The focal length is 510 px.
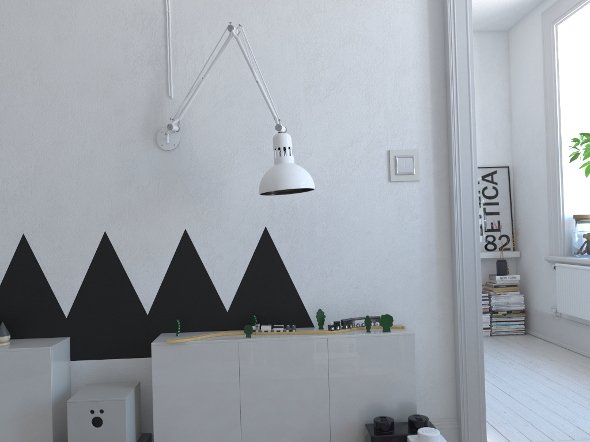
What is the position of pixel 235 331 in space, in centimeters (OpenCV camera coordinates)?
(-23, 41, 197)

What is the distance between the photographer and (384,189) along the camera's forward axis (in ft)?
6.83

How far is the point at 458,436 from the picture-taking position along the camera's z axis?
2063 millimetres

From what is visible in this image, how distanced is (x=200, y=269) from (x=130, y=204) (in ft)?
1.24

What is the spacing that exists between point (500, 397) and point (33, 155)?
2766 millimetres

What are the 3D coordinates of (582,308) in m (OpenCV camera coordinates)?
(2.15, 0.62, 3.83)

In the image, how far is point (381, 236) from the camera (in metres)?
2.08

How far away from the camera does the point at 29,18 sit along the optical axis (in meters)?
2.02

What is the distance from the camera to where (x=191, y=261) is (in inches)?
80.2

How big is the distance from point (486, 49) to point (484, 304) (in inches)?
97.4

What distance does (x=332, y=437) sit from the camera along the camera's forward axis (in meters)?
1.88

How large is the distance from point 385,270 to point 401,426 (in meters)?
0.59

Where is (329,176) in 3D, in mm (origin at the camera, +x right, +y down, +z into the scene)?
(139, -198, 2072)

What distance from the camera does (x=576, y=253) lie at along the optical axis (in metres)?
4.03

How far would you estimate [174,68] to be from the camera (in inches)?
80.5

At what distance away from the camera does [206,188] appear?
6.71 ft

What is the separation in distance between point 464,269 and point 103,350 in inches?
57.8

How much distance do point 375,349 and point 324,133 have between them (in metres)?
0.87
